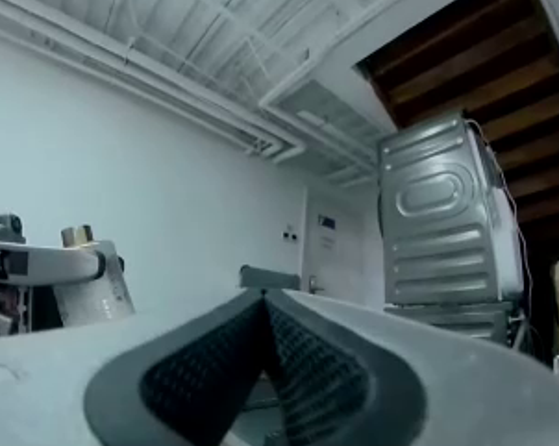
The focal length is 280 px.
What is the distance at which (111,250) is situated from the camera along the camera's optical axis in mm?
241

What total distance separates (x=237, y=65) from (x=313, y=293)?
7.557 ft

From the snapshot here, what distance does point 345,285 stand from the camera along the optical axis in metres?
3.25

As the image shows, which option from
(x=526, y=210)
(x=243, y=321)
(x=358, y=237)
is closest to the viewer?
(x=243, y=321)

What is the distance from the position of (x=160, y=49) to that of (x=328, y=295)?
289.2cm

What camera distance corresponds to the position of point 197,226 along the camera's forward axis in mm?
2250

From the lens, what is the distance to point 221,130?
240.7 centimetres

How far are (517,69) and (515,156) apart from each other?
25.43 inches

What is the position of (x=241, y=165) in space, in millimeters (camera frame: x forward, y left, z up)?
(2625, 365, 541)

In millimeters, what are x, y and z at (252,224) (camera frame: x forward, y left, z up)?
(2603, 246, -21)

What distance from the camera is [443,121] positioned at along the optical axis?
114.0 cm

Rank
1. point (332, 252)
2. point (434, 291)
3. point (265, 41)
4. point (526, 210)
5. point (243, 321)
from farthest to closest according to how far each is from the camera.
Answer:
point (332, 252)
point (526, 210)
point (265, 41)
point (434, 291)
point (243, 321)

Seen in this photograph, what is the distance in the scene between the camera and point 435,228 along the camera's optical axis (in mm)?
1113

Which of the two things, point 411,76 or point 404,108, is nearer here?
point 411,76

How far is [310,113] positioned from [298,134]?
0.54 m

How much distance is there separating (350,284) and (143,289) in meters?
2.27

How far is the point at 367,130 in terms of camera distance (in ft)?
9.15

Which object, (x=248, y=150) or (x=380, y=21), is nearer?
(x=380, y=21)

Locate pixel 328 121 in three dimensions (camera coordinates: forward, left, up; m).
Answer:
(2.280, -0.434, 0.863)

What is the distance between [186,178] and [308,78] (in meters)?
1.28

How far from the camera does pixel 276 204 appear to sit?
282.2 cm

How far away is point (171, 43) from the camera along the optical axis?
1800mm

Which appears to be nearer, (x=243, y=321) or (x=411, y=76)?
(x=243, y=321)
